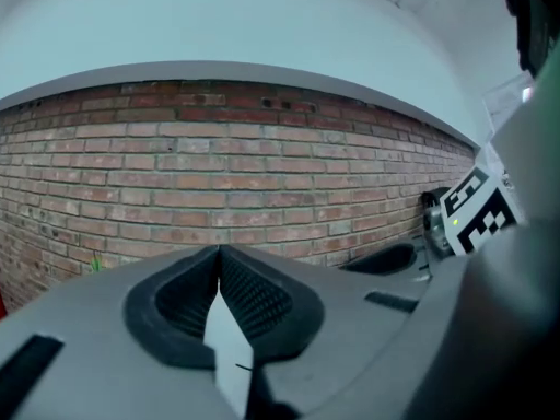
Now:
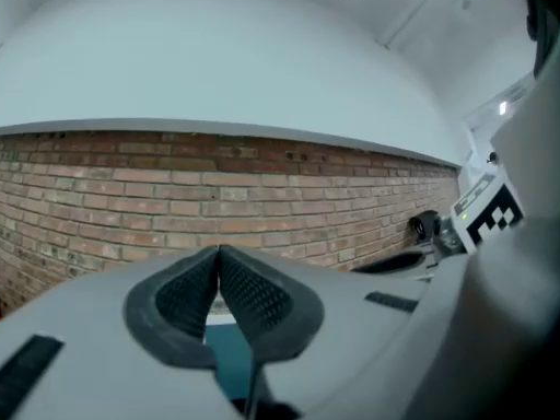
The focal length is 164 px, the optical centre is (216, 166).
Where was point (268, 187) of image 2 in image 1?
[237, 138]
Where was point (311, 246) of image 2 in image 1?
[291, 212]
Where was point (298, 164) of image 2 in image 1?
[277, 113]
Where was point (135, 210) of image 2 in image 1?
[92, 165]
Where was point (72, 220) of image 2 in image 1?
[43, 180]
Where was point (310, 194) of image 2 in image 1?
[292, 148]
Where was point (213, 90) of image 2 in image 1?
[167, 30]
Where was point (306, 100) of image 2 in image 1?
[284, 34]
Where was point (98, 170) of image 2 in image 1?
[65, 130]
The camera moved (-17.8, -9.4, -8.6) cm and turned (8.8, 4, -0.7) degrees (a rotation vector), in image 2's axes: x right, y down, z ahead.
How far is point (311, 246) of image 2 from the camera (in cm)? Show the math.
Same point in image 1: (291, 212)
Lens distortion: too large to triangulate
Depth by eye ≈ 58.2 cm
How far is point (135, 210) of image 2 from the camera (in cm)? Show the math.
Same point in image 1: (92, 165)
Lens distortion: too large to triangulate
Depth by eye ≈ 55.9 cm
